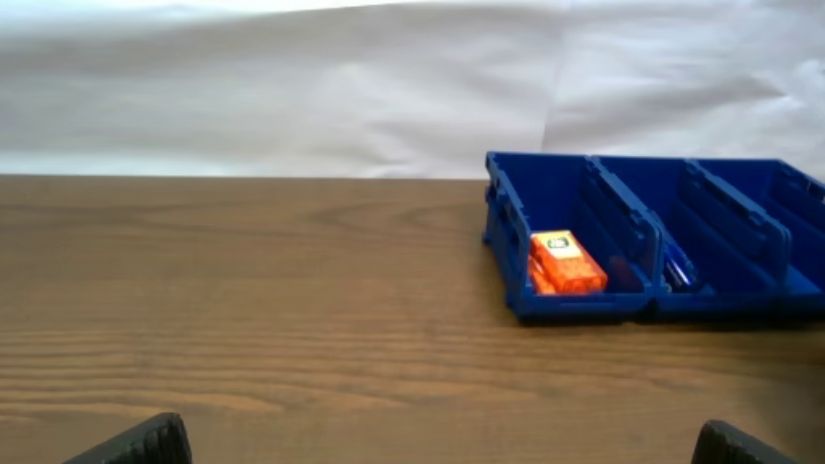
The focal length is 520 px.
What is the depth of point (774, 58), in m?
0.584
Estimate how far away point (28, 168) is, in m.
0.583
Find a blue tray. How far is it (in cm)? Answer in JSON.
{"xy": [764, 295], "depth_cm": 38.9}
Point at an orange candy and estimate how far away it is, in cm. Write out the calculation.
Location: (566, 265)
Edges: (529, 263), (596, 263)
Size in pixels = 596 - 529 = 67 px
Physical size ≈ 5.1 cm
Depth = focal length * physical size / size in pixels = 520 * 5.1 / 67 = 39.6 cm
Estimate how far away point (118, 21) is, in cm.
51.6
